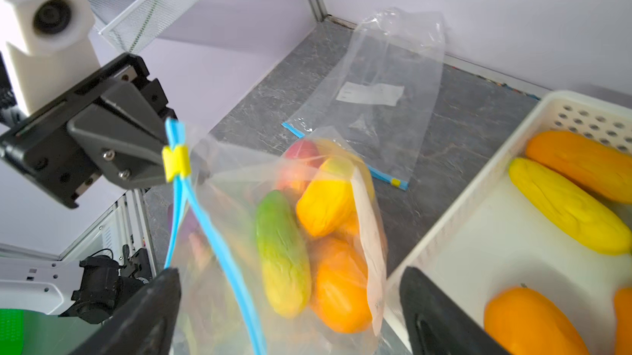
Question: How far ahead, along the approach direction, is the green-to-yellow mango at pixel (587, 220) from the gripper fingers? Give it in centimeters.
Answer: 14.8 cm

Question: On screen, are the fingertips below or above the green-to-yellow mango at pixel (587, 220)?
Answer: below

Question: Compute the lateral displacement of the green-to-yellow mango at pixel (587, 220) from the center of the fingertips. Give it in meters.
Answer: 0.318 m to the right

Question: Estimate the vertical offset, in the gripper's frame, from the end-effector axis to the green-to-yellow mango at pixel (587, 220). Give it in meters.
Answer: 0.106 m down

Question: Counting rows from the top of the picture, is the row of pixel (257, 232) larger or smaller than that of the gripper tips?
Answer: smaller

